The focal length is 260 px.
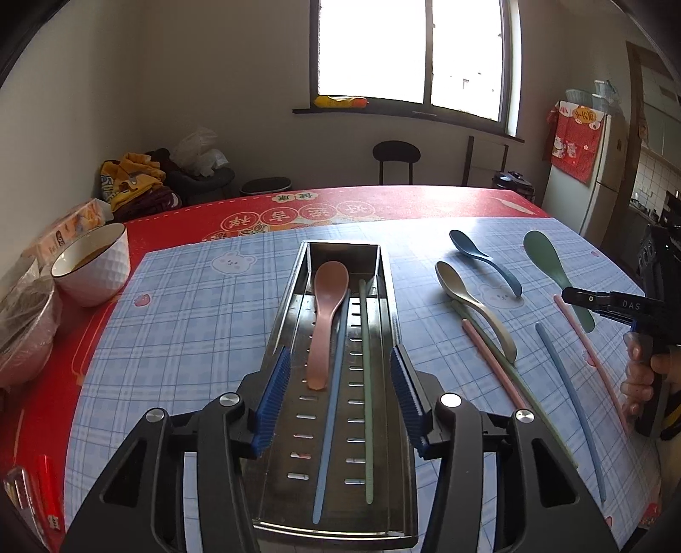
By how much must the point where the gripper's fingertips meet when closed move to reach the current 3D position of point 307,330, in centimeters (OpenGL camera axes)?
(-2.9, -1.0, -11.2)

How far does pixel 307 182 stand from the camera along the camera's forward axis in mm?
1242

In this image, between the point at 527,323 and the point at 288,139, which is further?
the point at 288,139

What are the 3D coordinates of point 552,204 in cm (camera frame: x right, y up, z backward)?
(158.8, 58.6, -140.0)

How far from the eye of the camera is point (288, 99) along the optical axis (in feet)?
3.228

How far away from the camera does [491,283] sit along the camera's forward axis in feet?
1.001

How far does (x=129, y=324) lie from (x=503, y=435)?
0.347 metres

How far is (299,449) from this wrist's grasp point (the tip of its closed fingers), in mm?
87

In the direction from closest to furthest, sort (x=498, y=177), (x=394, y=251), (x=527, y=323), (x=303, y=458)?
(x=303, y=458) < (x=527, y=323) < (x=394, y=251) < (x=498, y=177)

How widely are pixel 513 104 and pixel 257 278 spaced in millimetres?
2039

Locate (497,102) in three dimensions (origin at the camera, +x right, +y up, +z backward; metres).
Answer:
(1.137, 1.292, -1.282)

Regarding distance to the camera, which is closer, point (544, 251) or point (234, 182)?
point (544, 251)

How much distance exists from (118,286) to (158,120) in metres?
1.099

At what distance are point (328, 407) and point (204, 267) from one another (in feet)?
0.843

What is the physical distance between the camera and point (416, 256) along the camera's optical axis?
1.156 ft

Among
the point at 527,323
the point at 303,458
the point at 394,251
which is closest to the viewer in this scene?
the point at 303,458

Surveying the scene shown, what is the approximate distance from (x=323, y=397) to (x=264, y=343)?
0.257ft

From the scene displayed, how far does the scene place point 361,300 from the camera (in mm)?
270

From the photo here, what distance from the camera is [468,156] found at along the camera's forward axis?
1342mm

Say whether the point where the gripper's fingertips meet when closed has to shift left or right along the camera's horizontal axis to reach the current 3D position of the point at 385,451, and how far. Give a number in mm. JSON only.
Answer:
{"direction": "right", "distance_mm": 32}

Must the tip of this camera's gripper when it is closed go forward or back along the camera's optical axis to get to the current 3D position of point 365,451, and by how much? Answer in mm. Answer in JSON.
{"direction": "forward", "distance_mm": 22}

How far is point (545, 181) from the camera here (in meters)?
1.558

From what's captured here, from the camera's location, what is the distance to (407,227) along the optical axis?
429 mm

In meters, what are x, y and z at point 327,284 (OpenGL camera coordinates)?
(-0.012, -0.001, -0.273)

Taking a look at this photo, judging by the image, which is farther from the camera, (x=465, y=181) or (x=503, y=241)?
(x=465, y=181)

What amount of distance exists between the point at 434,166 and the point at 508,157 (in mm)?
654

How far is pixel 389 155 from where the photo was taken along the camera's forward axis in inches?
46.74
